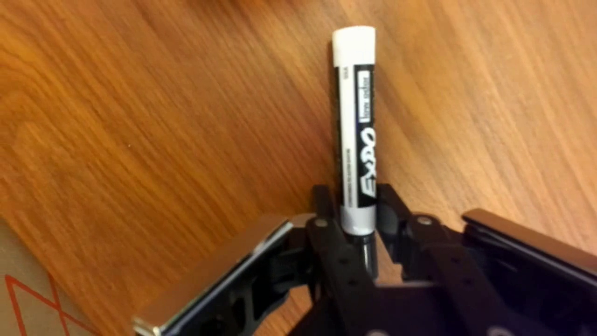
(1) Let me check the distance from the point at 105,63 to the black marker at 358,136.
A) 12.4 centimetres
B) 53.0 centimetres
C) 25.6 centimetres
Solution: A
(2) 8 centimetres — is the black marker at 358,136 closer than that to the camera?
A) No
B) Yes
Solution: A
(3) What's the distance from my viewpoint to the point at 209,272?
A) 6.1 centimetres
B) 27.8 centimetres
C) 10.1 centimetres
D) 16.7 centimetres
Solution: C
